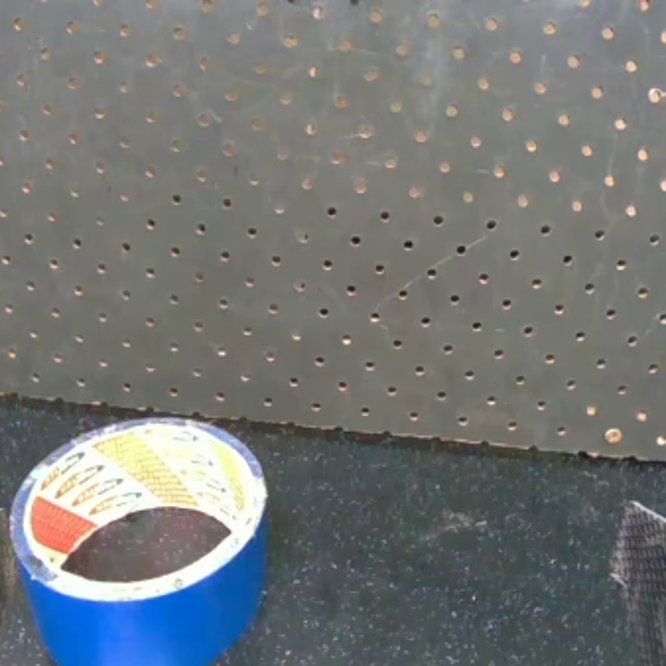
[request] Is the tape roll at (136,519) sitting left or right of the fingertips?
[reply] left
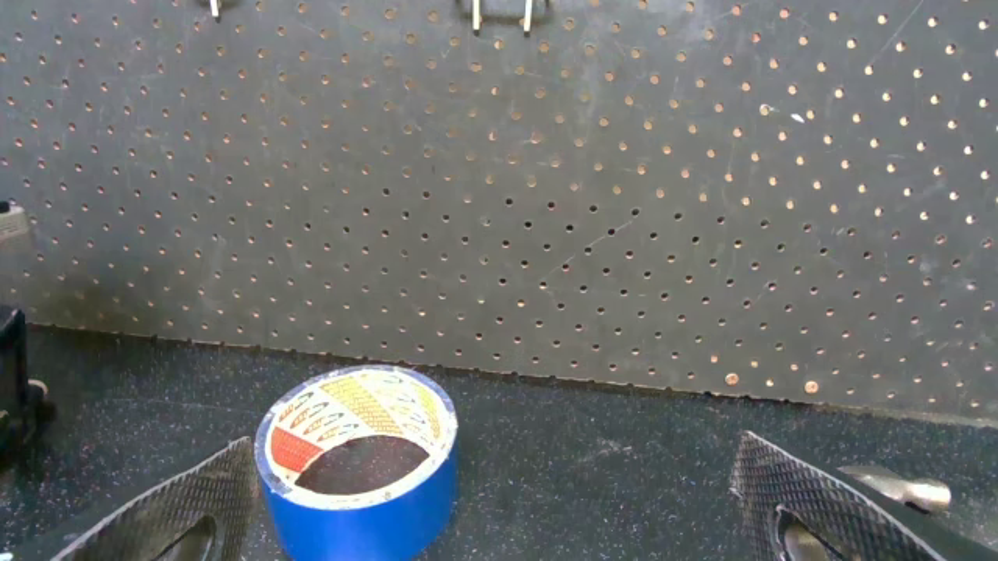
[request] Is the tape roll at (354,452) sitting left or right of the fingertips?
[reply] left
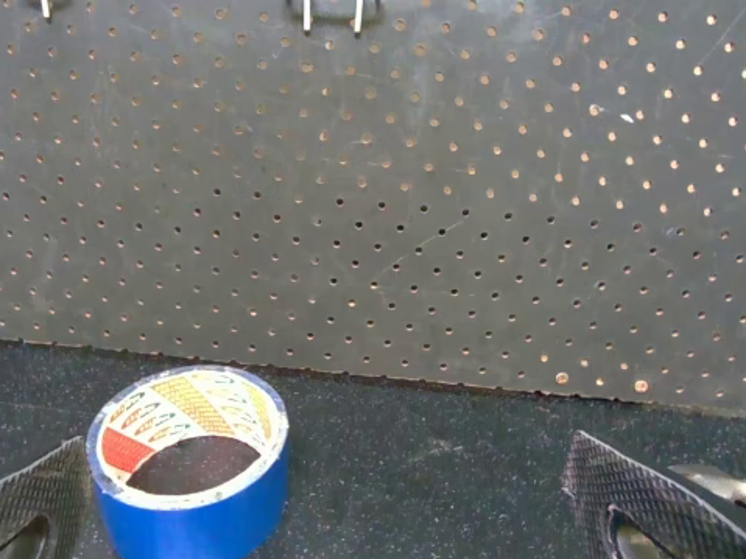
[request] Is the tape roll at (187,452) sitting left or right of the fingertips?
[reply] left
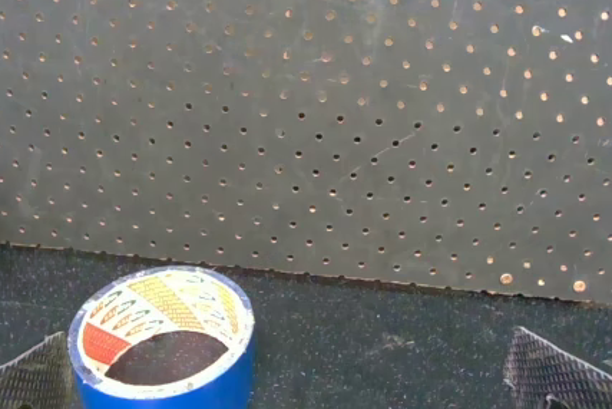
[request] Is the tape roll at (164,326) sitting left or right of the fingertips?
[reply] left
